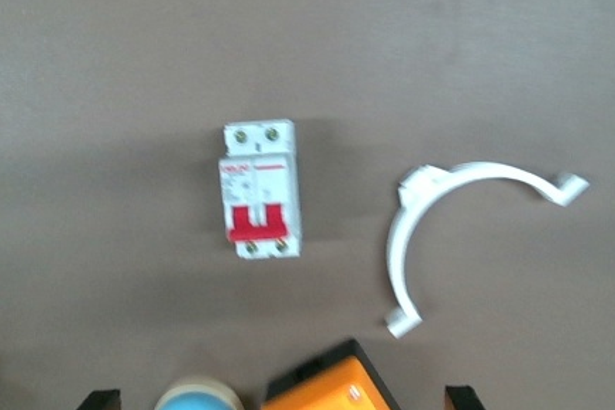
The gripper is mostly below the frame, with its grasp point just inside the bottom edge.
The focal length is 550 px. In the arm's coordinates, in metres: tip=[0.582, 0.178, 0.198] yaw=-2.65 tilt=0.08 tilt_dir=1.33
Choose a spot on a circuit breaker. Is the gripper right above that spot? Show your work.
Circuit breaker: at (260, 189)
Where the gripper would land: (315, 236)
Error right in the image ≈ -0.027 m
Error up in the image ≈ 0.041 m
Image right, in the arm's axes = (cos(yaw), sin(yaw)) = (cos(-2.65), sin(-2.65)) = (-0.882, -0.472)
Image up, in the arm's axes = (-sin(yaw), cos(yaw)) = (0.472, -0.882)
Move = error right · image right + error up · image up = -0.027 · (-0.882, -0.472) + 0.041 · (0.472, -0.882) = (0.043, -0.023) m
New position = tip + move = (0.582, 0.178) + (0.043, -0.023) = (0.625, 0.155) m
Length of the move = √(0.043² + (-0.023)²) = 0.049 m
Lined up (within 0.02 m)? 0.049 ≥ 0.02, so no
